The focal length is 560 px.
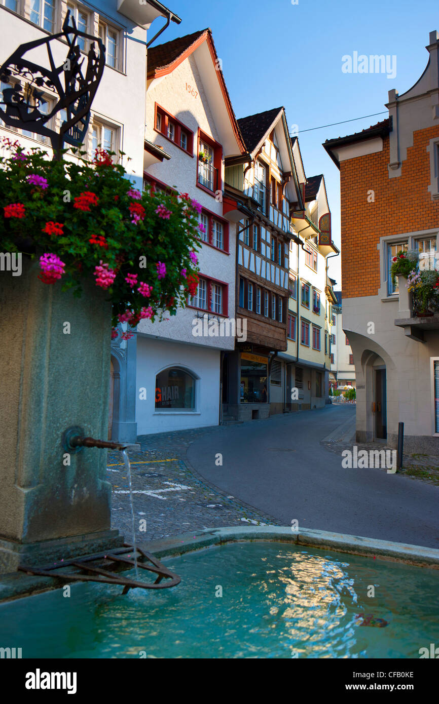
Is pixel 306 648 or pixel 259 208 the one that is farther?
pixel 259 208

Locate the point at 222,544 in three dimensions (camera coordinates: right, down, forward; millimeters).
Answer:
(29, 1682, 4914)

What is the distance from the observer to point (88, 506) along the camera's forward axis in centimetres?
416

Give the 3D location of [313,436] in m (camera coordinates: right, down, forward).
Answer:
(3.30, 2.96, 19.78)

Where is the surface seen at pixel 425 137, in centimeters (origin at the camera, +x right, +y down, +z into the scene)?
(631, -657, 1725)

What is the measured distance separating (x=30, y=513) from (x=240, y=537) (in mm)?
2001

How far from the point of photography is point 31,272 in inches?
153

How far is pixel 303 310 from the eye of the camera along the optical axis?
125 ft

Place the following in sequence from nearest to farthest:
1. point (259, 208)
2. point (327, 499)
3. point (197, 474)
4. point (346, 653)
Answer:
point (346, 653) < point (327, 499) < point (197, 474) < point (259, 208)

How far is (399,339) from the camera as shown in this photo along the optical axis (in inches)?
666

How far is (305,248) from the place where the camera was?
1516 inches

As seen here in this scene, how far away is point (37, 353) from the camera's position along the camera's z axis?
388 centimetres

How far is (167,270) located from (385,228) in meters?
15.1

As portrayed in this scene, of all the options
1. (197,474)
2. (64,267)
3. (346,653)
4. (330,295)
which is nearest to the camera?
(346,653)

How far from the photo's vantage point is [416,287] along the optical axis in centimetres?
1523

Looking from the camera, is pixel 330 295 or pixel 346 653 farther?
pixel 330 295

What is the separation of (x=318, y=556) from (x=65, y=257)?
3.14m

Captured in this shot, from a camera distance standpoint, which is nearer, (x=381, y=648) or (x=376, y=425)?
(x=381, y=648)

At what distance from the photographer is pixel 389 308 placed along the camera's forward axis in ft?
56.8

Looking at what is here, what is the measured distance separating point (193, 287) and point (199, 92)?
20.4m

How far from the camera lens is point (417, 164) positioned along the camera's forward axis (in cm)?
1722

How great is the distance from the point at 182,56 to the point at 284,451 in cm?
1428

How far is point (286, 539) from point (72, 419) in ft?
7.44
